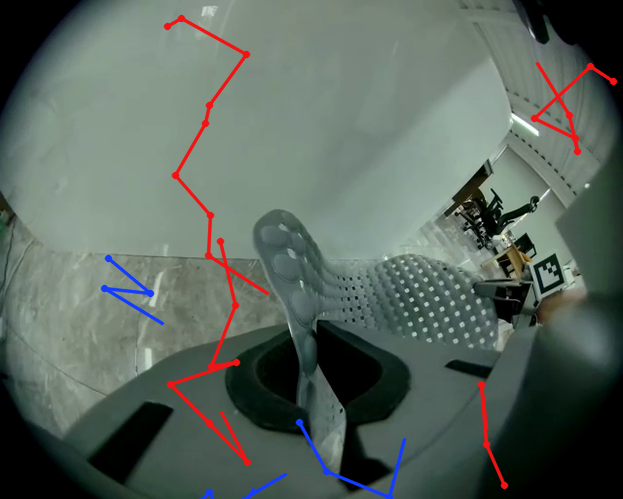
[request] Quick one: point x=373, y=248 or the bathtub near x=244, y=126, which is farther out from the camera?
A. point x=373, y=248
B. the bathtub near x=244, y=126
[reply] A. point x=373, y=248
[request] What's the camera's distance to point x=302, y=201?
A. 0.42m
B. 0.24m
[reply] B. 0.24m
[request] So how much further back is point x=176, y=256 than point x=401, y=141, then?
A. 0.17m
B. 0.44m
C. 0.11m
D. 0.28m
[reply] C. 0.11m
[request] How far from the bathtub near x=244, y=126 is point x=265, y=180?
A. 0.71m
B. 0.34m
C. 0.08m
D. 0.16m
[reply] C. 0.08m
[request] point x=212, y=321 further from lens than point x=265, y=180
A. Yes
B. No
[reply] A. Yes
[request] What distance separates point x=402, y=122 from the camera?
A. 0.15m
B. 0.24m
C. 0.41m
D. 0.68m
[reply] A. 0.15m
